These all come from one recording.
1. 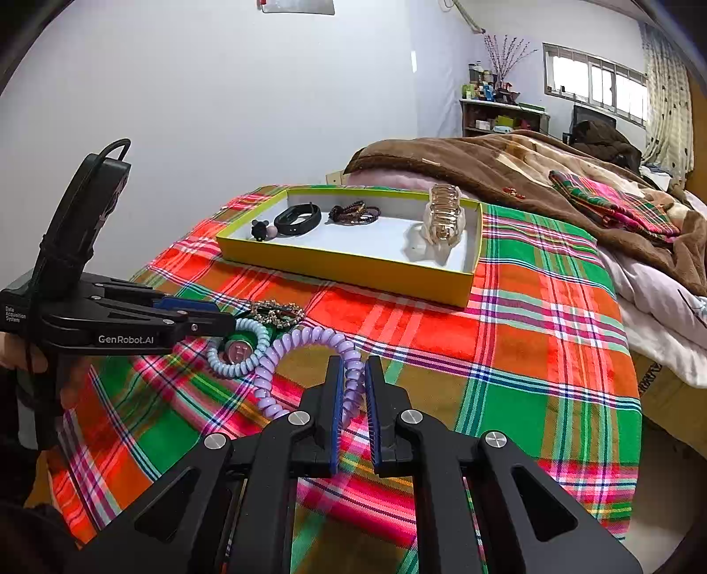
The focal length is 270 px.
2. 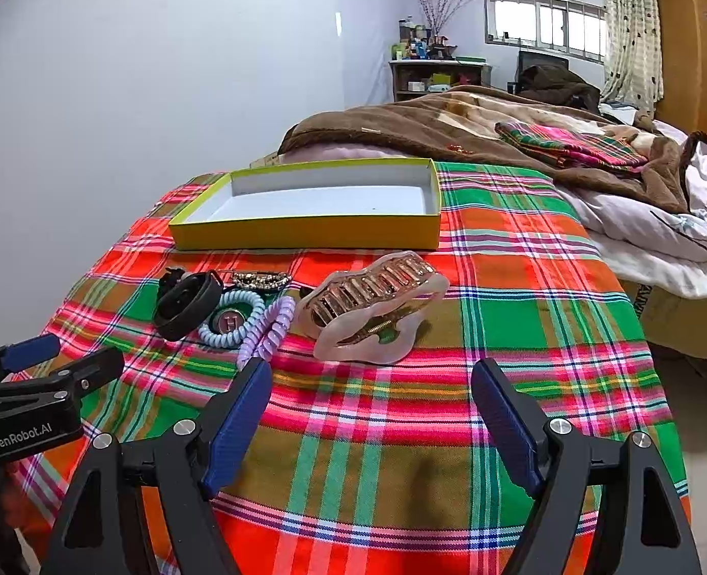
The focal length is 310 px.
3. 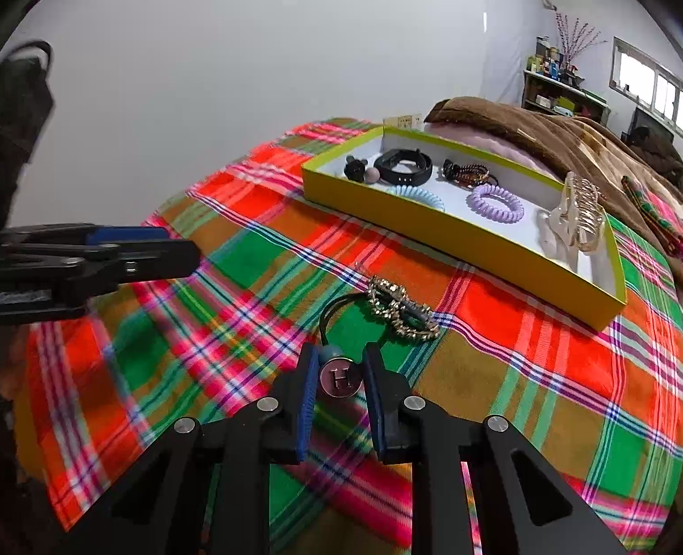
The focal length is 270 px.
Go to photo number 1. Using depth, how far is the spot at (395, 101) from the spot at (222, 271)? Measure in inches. 61.8
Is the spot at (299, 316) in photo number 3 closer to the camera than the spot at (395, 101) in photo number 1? Yes.
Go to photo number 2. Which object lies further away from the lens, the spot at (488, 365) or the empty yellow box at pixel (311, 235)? empty yellow box at pixel (311, 235)
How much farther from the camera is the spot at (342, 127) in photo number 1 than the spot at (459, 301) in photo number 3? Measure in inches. 39.5
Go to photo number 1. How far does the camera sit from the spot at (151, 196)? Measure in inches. 28.3
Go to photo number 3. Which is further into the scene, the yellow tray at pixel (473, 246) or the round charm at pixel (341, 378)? yellow tray
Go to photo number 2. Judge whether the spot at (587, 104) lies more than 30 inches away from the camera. Yes.
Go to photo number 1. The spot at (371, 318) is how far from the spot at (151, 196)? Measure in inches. 37.7
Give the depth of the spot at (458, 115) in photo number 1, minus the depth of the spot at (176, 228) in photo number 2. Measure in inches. 58.5
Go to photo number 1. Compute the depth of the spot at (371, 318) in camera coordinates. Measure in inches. 8.1
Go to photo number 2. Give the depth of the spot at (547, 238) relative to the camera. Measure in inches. 10.0
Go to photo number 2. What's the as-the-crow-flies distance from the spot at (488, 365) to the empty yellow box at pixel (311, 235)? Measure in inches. 8.0
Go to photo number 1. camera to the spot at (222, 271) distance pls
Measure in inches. 11.3
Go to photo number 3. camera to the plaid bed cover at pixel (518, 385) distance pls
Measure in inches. 4.6
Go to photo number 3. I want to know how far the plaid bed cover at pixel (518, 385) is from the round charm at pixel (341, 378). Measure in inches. 3.8
